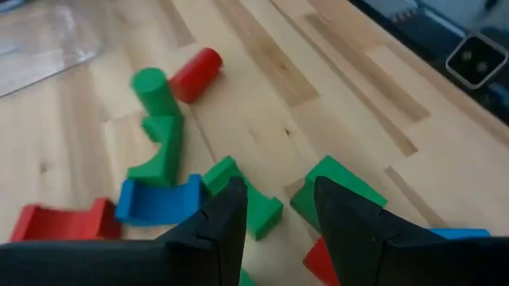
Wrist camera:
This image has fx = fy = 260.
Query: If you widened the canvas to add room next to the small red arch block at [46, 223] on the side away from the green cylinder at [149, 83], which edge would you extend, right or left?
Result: left
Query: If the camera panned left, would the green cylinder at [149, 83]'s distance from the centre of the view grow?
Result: no
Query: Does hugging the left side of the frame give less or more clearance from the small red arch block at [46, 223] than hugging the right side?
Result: less
